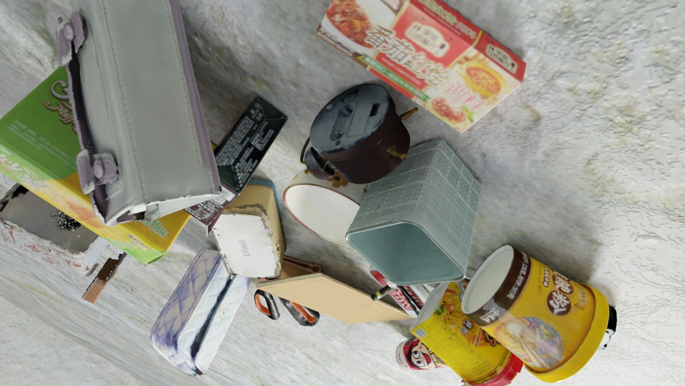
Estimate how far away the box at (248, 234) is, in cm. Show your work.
Opposite edges: (252, 178), (252, 278)
Physical size: about 13.8 cm
Apparent size = 278 - 178 = 100 px
Focal length: about 490 px
Depth = focal length * physical size / apparent size = 490 * 13.8 / 100 = 67.6 cm
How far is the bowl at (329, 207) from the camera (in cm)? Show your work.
Opposite edges: (284, 190), (356, 214)
Physical size: about 8.4 cm
Apparent size = sqrt((356 - 284)^2 + (214 - 190)^2) = 76 px
Depth = focal length * physical size / apparent size = 490 * 8.4 / 76 = 54.2 cm
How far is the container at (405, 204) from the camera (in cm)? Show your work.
Opposite edges: (419, 144), (419, 284)
Physical size: about 13.7 cm
Apparent size = 284 - 144 = 140 px
Depth = focal length * physical size / apparent size = 490 * 13.7 / 140 = 48.0 cm
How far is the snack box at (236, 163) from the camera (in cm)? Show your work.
Opposite edges: (271, 103), (195, 218)
Physical size: about 15.0 cm
Apparent size = sqrt((271 - 195)^2 + (218 - 103)^2) = 138 px
Depth = focal length * physical size / apparent size = 490 * 15.0 / 138 = 53.3 cm
